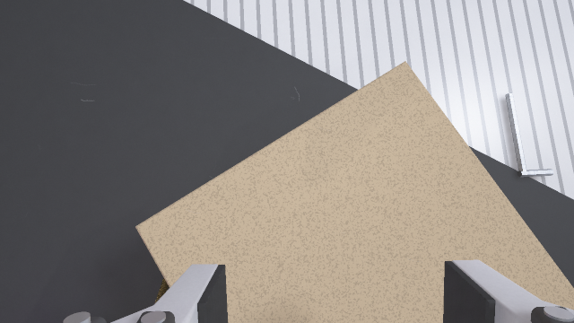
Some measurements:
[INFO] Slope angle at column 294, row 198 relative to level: 0°
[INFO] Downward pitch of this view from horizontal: 79°
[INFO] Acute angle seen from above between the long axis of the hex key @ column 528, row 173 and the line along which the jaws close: 88°
